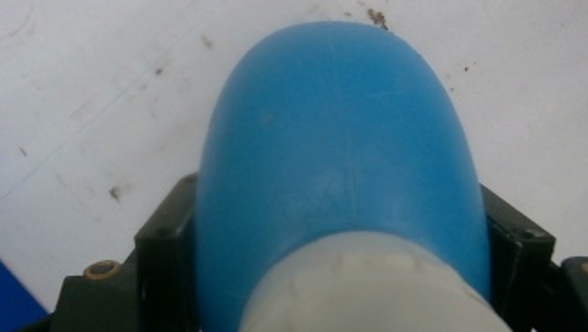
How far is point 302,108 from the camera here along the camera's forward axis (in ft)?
0.27

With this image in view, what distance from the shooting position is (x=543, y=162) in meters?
0.22

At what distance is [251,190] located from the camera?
0.249ft

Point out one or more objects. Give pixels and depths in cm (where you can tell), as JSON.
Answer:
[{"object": "white cap", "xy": [372, 325]}, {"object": "bottle", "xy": [337, 150], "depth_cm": 7.6}]

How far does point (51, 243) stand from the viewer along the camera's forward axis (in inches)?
8.91

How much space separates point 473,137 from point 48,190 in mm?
251

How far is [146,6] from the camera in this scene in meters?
0.21

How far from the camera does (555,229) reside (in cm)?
22.8

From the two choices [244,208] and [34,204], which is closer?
[244,208]

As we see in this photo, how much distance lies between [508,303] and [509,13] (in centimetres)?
19.0

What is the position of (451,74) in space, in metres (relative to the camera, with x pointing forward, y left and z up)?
(0.217, -0.088, 0.051)

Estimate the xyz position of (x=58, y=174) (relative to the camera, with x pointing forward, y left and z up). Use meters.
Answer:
(0.221, 0.139, -0.005)

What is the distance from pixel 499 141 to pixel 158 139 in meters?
0.20

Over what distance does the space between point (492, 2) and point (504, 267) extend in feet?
0.60

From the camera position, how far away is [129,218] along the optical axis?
225mm

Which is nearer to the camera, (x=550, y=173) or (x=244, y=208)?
(x=244, y=208)

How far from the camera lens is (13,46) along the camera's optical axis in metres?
0.21

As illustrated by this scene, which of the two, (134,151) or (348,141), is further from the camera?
(134,151)
